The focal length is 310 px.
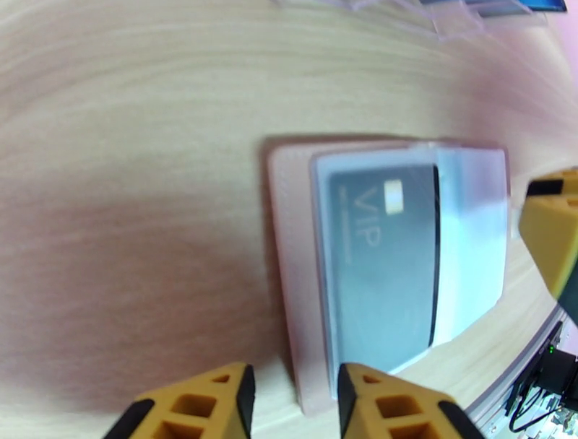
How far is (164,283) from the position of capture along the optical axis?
0.09 metres

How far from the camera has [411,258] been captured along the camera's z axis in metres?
0.11

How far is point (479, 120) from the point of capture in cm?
14.0

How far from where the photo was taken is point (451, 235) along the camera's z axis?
12.3cm

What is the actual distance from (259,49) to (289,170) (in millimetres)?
43

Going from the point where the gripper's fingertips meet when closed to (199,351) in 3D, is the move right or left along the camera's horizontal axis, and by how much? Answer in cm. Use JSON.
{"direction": "left", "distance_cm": 3.3}

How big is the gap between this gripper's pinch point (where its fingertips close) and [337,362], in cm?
2.3

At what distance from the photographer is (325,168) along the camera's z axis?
94mm

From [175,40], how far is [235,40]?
0.02 m

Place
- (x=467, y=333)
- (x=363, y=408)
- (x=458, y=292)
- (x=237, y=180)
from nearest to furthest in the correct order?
(x=363, y=408)
(x=237, y=180)
(x=458, y=292)
(x=467, y=333)

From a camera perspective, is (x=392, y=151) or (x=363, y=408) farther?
(x=392, y=151)

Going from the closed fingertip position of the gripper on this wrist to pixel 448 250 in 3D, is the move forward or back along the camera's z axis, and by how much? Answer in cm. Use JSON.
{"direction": "forward", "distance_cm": 3.3}

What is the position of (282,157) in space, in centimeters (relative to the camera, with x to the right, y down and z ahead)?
(-0.2, -2.1, 9.3)

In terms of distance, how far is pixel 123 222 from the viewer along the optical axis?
7.8 centimetres

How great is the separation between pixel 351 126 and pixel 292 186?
0.03 meters

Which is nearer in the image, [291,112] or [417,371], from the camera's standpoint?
[291,112]

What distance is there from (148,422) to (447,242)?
13.0 centimetres

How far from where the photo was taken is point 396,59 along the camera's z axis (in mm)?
111

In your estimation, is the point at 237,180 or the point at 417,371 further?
the point at 417,371

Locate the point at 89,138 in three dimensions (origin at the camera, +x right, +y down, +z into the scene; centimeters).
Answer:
(-5.8, -2.5, 7.0)

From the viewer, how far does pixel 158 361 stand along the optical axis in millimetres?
86

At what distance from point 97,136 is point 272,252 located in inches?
2.63

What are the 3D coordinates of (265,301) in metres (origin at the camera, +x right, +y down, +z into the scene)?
(-0.008, 0.025, 0.099)

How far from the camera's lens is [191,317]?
0.294ft

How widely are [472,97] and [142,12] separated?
16.5 cm

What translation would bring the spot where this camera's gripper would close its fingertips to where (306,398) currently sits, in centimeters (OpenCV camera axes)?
(0.4, 2.1, 1.7)

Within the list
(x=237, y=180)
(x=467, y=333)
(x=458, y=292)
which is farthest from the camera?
(x=467, y=333)
